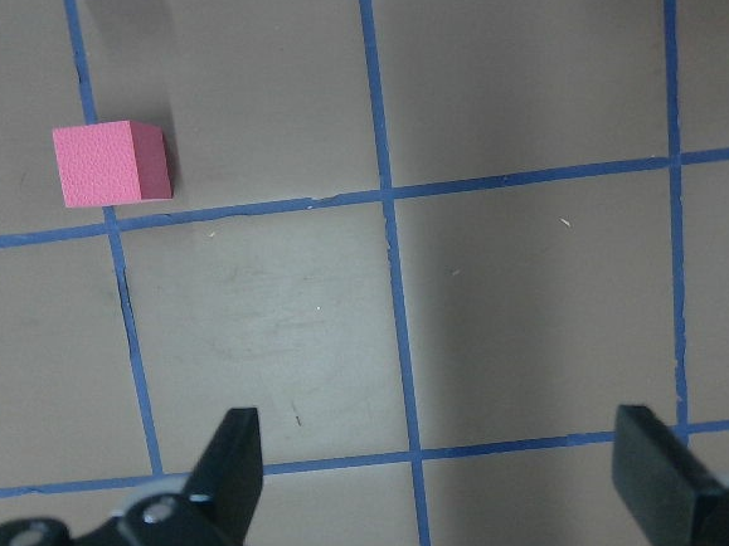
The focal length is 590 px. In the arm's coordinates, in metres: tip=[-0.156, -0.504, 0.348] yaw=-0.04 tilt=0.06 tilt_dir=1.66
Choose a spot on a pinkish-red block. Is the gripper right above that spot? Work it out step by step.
Pinkish-red block: at (111, 162)
Spot straight below the gripper: (420, 258)
Error right in the image ≈ -0.233 m
Error up in the image ≈ 0.082 m
Image right, in the arm's axes = (cos(yaw), sin(yaw)) = (cos(-0.04), sin(-0.04)) = (0.999, -0.040)
Image up, in the arm's axes = (-sin(yaw), cos(yaw)) = (0.040, 0.999)
Move = error right × image right + error up × image up = -0.233 × (0.999, -0.040) + 0.082 × (0.040, 0.999) = (-0.229, 0.091) m
New position = tip + move = (-0.156, -0.504) + (-0.229, 0.091) = (-0.385, -0.413) m
Length of the move = √((-0.229)² + 0.091²) = 0.246 m
Lined up (within 0.02 m)? 0.246 ≥ 0.02, so no
